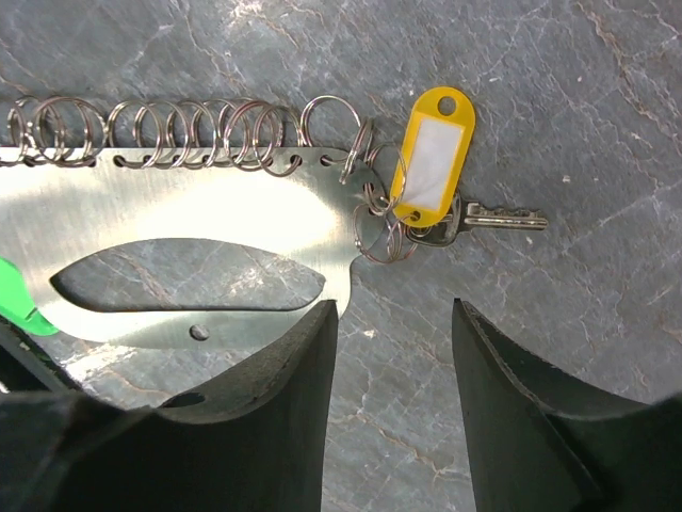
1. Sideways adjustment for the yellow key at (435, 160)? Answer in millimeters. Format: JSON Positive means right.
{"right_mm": 15}
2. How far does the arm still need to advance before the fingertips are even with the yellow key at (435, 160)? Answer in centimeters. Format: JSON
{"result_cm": 4.6}
